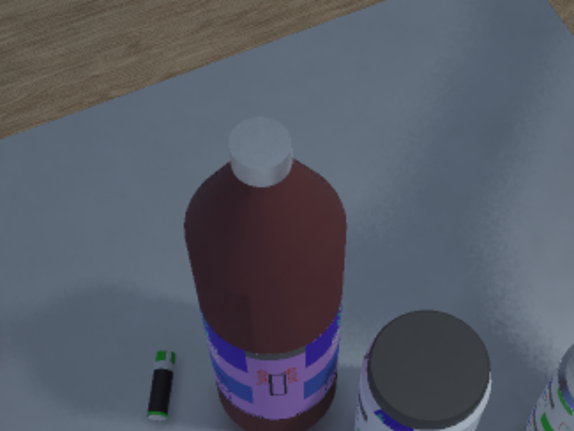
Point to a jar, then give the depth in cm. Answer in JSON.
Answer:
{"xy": [421, 396], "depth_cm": 62.9}

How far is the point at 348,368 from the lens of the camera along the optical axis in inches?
30.75

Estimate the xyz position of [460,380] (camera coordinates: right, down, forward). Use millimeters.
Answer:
(107, 102, 634)

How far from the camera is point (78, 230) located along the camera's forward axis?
2.773 ft

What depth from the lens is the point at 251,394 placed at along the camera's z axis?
68.6cm

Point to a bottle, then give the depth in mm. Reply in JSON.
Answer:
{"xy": [269, 281], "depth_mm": 550}

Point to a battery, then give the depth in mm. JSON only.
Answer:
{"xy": [161, 385], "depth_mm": 762}

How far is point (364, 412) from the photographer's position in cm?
67.0

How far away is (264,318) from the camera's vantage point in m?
0.578

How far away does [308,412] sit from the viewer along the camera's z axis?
727 mm

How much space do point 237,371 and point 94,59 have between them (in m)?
1.442

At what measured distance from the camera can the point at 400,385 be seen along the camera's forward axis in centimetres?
63.3

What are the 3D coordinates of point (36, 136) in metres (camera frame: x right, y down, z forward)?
(-0.202, -0.062, 0.890)

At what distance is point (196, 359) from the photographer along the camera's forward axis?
2.584 ft
